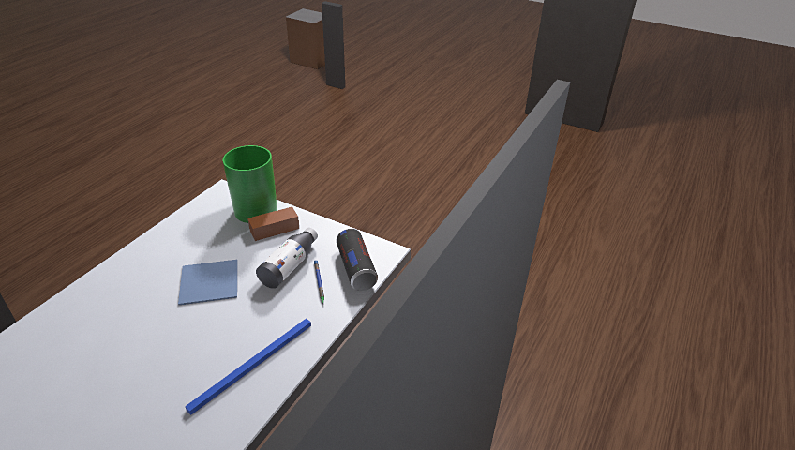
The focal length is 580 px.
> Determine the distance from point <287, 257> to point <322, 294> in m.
0.099
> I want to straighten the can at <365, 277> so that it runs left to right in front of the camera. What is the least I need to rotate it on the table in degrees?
73
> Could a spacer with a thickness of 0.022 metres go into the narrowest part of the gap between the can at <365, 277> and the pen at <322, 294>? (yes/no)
yes
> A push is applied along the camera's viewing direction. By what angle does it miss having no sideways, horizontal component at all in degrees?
52
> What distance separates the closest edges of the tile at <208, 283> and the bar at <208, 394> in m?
0.140
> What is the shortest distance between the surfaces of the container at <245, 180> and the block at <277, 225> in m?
0.017
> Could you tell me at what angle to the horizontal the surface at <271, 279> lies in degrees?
89
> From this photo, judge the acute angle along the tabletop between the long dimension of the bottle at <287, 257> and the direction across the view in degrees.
63
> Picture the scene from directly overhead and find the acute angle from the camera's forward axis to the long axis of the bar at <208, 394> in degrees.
40
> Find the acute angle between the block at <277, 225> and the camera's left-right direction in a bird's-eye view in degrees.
27
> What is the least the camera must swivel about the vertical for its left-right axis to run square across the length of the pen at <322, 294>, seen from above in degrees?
14
